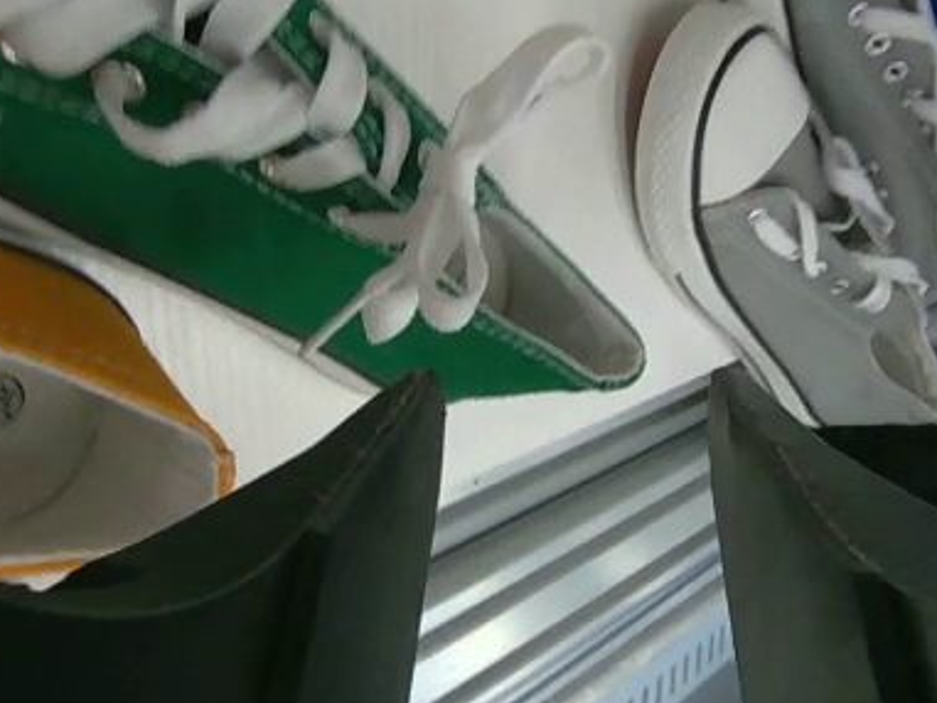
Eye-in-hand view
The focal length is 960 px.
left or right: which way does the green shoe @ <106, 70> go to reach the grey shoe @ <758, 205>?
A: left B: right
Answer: B
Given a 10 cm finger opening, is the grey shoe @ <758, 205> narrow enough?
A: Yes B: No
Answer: A
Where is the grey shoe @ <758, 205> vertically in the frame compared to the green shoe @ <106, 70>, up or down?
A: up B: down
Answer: B
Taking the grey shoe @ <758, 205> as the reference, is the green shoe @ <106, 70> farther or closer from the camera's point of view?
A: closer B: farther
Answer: A
